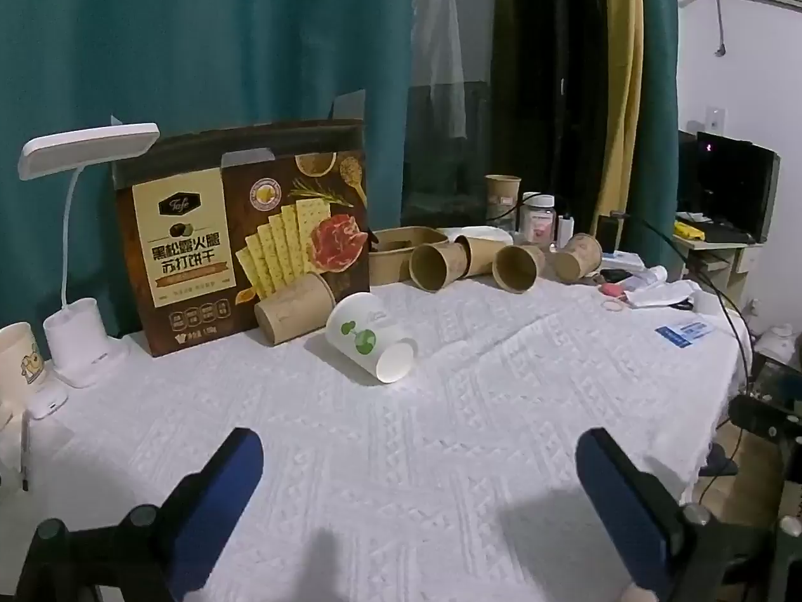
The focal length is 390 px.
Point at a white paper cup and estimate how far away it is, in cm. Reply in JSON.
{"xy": [360, 329], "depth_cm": 38.3}
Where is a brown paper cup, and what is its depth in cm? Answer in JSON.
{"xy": [297, 309], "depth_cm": 44.4}
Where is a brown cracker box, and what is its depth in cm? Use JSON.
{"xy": [230, 214], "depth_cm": 41.4}
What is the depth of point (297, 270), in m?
0.498
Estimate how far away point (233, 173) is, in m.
0.396
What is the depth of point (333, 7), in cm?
44.1
